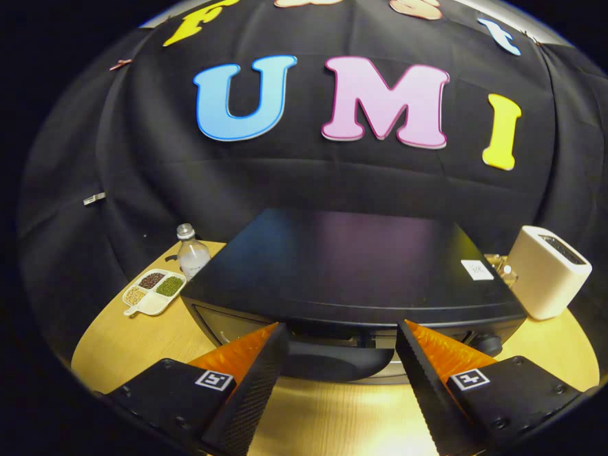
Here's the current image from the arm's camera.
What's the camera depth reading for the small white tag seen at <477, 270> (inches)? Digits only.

7.1

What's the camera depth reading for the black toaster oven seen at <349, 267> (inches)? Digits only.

8.2

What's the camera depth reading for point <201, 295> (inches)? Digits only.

7.2

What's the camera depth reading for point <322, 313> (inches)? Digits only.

6.2

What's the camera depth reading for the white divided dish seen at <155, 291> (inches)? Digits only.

16.5

